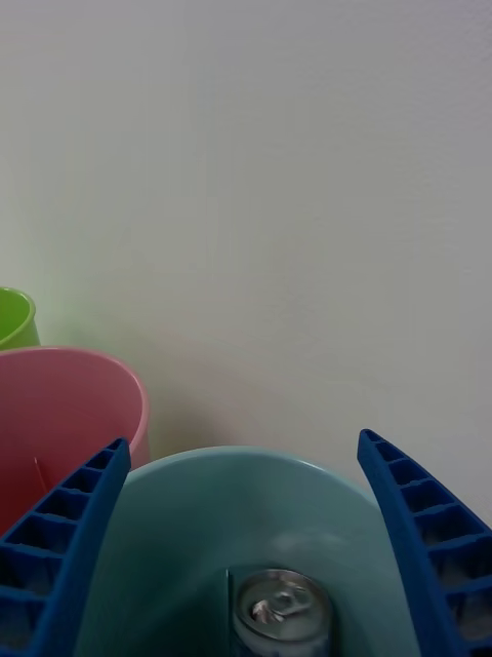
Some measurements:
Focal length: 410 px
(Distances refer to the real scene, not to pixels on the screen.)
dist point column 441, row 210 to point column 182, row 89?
20.1 centimetres
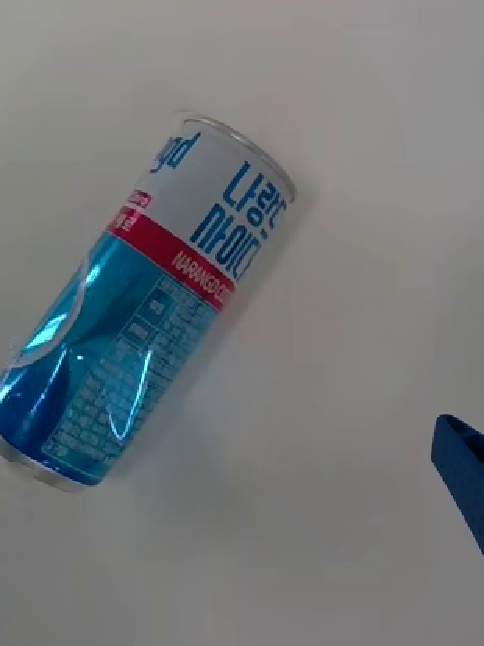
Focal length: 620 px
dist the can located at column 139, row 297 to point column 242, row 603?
12.0 centimetres
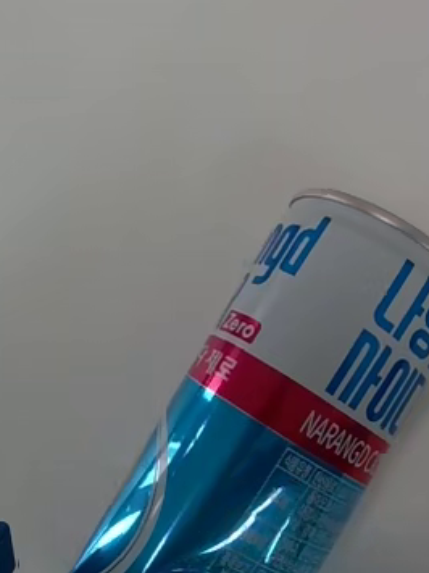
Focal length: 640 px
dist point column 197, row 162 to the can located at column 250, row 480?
11.6 centimetres
